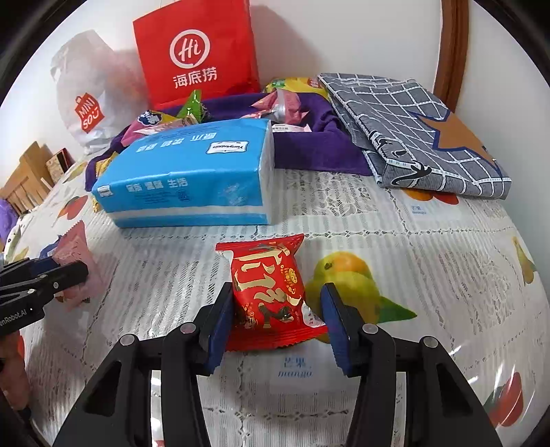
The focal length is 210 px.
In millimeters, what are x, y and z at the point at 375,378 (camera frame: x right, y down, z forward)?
(30, 45, 50)

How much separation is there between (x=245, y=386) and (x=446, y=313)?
0.439 ft

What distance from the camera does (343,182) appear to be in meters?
0.195

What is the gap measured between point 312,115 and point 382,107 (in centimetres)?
15.2

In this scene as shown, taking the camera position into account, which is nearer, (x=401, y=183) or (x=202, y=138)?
(x=202, y=138)

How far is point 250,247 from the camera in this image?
117mm

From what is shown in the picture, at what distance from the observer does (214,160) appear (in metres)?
0.124

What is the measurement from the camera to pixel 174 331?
7.1 cm

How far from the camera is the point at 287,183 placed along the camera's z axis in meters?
0.195

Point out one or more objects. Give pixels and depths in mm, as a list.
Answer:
- fruit-print tablecloth (447, 241): 143 mm
- red snack packet (268, 292): 103 mm
- grey checked cloth (412, 131): 236 mm

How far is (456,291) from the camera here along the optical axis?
112mm

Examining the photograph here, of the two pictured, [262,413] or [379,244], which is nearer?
[262,413]

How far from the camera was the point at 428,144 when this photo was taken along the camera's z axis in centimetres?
22.0

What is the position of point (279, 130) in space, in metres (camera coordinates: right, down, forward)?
(0.000, -0.121, 0.228)

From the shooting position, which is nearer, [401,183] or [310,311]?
[310,311]

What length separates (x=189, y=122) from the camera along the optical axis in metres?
0.250

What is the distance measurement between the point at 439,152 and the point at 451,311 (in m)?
0.218
